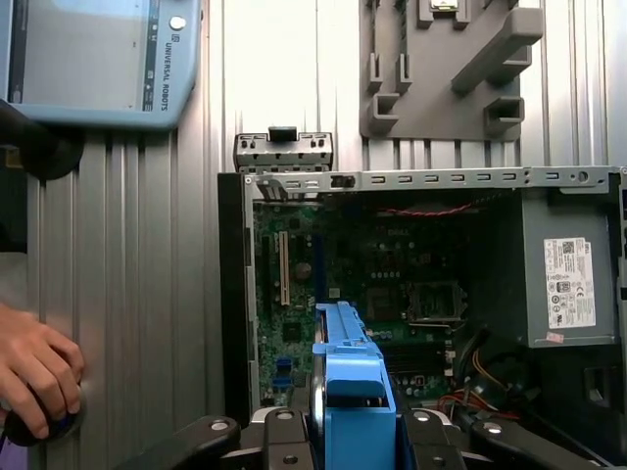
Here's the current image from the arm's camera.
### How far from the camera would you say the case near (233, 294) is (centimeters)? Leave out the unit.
30.4

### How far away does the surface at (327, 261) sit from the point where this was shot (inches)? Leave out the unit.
18.2

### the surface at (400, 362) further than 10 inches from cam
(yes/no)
Yes.

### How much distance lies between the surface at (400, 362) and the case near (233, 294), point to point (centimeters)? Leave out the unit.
25.2

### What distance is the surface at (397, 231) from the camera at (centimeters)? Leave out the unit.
46.8

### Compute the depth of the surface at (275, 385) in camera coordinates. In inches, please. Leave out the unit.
17.9

